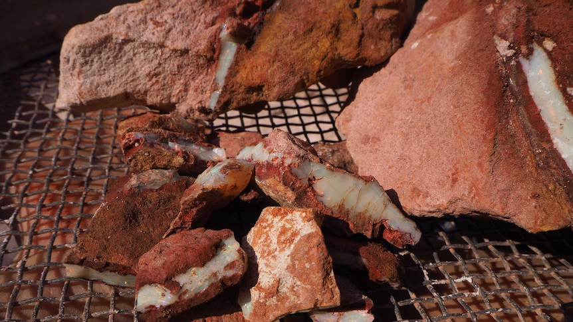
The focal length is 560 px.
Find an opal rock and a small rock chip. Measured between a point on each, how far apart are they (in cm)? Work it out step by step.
Opal rock: at (326, 190), depth ~ 23.4 cm
Small rock chip: at (166, 144), depth ~ 25.3 cm
Difference across the image ~ 7.4 cm
Depth difference = 25.3 - 23.4 = 1.9 cm
Total distance = sqrt(difference across the image**2 + depth difference**2) = sqrt(7.4**2 + 1.9**2) = 7.6 cm
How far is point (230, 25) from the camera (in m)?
0.26
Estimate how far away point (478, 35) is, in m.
0.25
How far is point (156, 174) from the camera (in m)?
0.25
